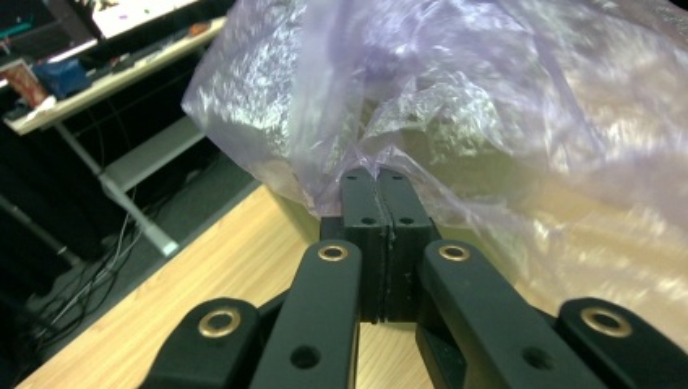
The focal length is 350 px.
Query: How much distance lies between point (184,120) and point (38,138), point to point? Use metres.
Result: 0.63 m
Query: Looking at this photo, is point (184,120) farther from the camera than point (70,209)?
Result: yep
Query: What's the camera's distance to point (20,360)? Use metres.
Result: 1.20 m
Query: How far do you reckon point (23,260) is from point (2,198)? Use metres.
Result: 0.30 m
